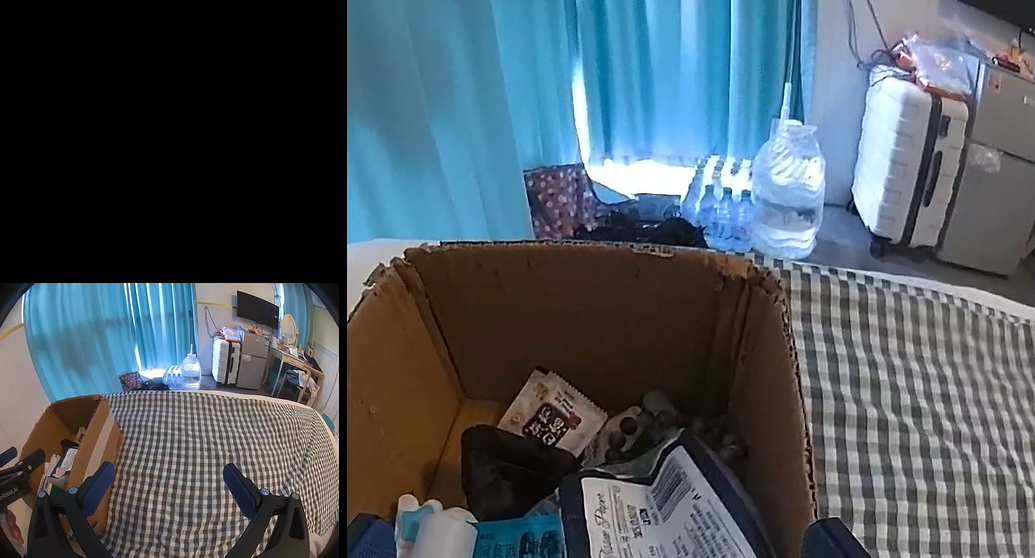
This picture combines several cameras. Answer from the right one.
Quick one: depth of the surface at (703, 145), in feet? Roughly is fine. Reply in plain English.

Approximately 7 feet.

Quick one: depth of the surface at (609, 192), in feet? Roughly is fine. Reply in plain English.

Approximately 6 feet.

Quick one: depth of the surface at (646, 18), in feet? Roughly is fine. Reply in plain English.

Approximately 6 feet.

Quick one: depth of the surface at (503, 212), in feet? Roughly is fine. Reply in plain English.

Approximately 4 feet.

Quick one: depth of the surface at (547, 137), in feet? Roughly is fine. Reply in plain English.

Approximately 6 feet.

Which of the cardboard box at (359, 392) and the surface at (812, 391) is at the greater distance from the camera? Reply in plain English.

The surface at (812, 391), I'd say.

Please give distance of the surface at (812, 391) from the cardboard box at (359, 392). Use feet. Roughly is fine. Reply in plain English.

~1 foot

